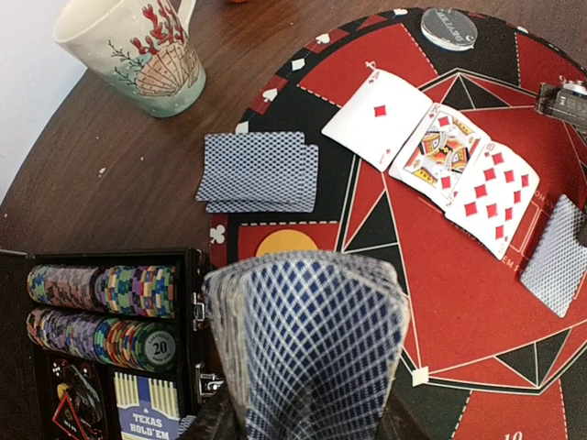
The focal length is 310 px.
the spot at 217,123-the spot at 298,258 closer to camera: The spot at 298,258.
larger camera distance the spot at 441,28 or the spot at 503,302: The spot at 441,28.
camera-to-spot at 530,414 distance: 17.4 centimeters.
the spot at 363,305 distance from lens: 6.3 centimeters.
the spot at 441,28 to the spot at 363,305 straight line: 31.0 centimeters.
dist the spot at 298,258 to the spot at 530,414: 26.0 centimeters.
